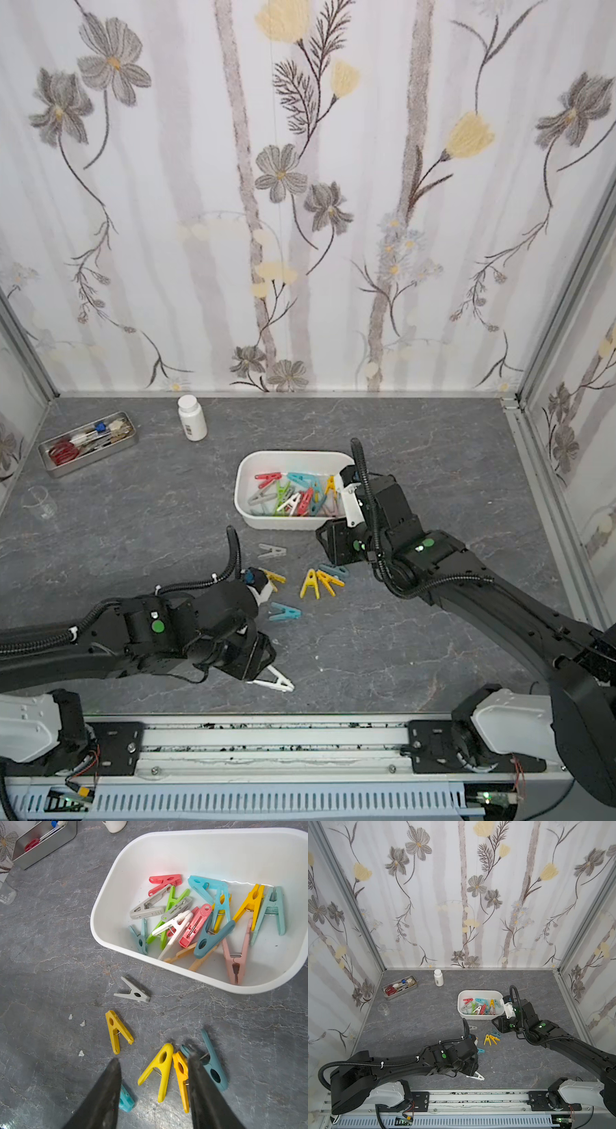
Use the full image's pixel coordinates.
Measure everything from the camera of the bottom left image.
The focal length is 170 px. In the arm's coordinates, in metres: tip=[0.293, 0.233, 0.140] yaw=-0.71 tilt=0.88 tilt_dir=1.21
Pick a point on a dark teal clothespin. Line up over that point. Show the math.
Dark teal clothespin: pixel (214, 1066)
Spot straight below the gripper: (192, 1053)
Offset right in the image ≈ 0.023 m
Offset up in the image ≈ -0.010 m
Image right, in the arm's axes = (cos(yaw), sin(yaw)) = (cos(-0.71), sin(-0.71)) = (0.758, -0.652)
Image up, in the arm's axes = (-sin(yaw), cos(yaw)) = (0.652, 0.758)
Move = offset right × image right + offset up × image up = 0.023 × (0.758, -0.652) + (-0.010) × (0.652, 0.758) = (0.011, -0.023) m
Target = tip + move = (0.293, 0.233) + (0.011, -0.023) = (0.304, 0.210) m
Length of the move = √(0.011² + (-0.023)²) = 0.025 m
Lined up already (within 0.02 m)? 0.025 ≥ 0.02, so no
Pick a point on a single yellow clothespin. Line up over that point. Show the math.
Single yellow clothespin: pixel (118, 1031)
Spot straight below the gripper: (192, 1053)
Offset right in the image ≈ -0.105 m
Offset up in the image ≈ 0.024 m
Image right, in the arm's axes = (cos(yaw), sin(yaw)) = (cos(-0.71), sin(-0.71)) = (0.758, -0.652)
Image up, in the arm's axes = (-sin(yaw), cos(yaw)) = (0.652, 0.758)
Move = offset right × image right + offset up × image up = -0.105 × (0.758, -0.652) + 0.024 × (0.652, 0.758) = (-0.064, 0.087) m
Target = tip + move = (0.293, 0.233) + (-0.064, 0.087) = (0.229, 0.320) m
Length of the move = √((-0.064)² + 0.087²) = 0.108 m
Lined up already (within 0.02 m)? 0.108 ≥ 0.02, so no
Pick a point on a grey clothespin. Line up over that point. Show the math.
Grey clothespin: pixel (134, 994)
Spot straight below the gripper: (192, 1053)
Offset right in the image ≈ -0.075 m
Offset up in the image ≈ 0.070 m
Image right, in the arm's axes = (cos(yaw), sin(yaw)) = (cos(-0.71), sin(-0.71)) = (0.758, -0.652)
Image up, in the arm's axes = (-sin(yaw), cos(yaw)) = (0.652, 0.758)
Move = offset right × image right + offset up × image up = -0.075 × (0.758, -0.652) + 0.070 × (0.652, 0.758) = (-0.011, 0.102) m
Target = tip + move = (0.293, 0.233) + (-0.011, 0.102) = (0.282, 0.335) m
Length of the move = √((-0.011)² + 0.102²) = 0.103 m
Lined up already (within 0.02 m)? 0.103 ≥ 0.02, so no
